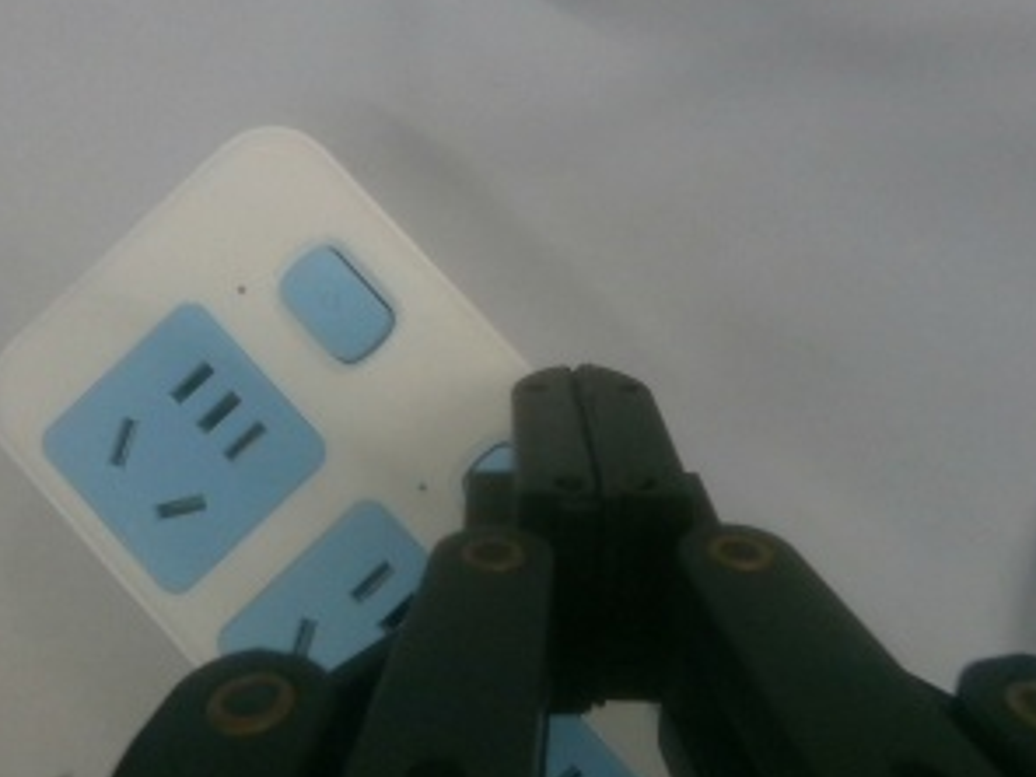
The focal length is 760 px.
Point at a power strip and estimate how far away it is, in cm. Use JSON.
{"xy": [246, 397], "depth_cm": 11.9}
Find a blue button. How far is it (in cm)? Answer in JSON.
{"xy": [330, 295], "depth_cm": 11.9}
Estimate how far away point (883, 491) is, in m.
0.145
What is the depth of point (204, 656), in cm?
11.7
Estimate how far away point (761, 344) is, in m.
0.147
